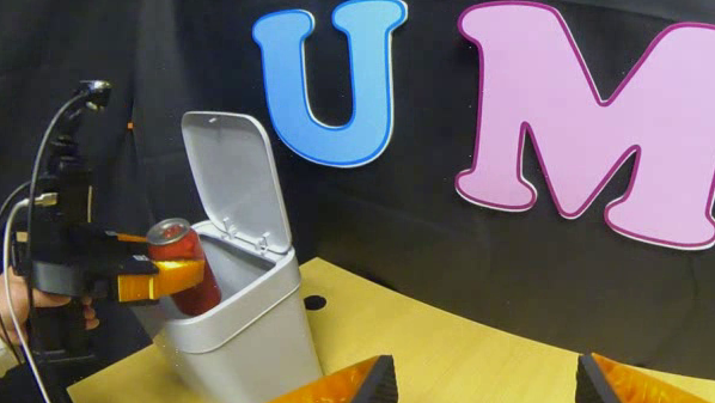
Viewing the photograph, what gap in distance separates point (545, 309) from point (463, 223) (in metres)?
0.211

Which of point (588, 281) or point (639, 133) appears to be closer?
point (639, 133)

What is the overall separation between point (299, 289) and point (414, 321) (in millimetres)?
332

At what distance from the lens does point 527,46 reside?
1.228 ft

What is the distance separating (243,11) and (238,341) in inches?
26.65

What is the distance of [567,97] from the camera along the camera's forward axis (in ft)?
1.204

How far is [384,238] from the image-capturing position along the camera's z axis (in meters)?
0.727

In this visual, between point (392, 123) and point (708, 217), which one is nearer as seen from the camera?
point (708, 217)

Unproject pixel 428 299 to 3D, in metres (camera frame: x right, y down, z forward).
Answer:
(0.136, 0.224, 0.738)

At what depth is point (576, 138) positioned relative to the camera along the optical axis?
379mm

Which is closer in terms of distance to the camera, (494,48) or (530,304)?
(494,48)

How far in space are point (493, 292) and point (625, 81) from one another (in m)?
0.440

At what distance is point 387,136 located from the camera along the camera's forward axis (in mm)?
584

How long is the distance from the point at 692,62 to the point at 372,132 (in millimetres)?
462

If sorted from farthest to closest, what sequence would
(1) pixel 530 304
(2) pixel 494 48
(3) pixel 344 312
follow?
(3) pixel 344 312
(1) pixel 530 304
(2) pixel 494 48

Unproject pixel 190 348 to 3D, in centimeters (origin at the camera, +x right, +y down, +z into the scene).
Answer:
(-19.5, 17.3, 36.5)

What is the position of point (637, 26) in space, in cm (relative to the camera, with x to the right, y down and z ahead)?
(27.1, -21.3, 27.8)

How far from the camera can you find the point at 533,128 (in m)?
0.414

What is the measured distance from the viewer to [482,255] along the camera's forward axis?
574 mm

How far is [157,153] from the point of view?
1013 millimetres

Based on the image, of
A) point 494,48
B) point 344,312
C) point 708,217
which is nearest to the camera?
point 708,217

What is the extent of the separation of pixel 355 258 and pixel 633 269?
581mm

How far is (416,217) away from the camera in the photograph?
634mm
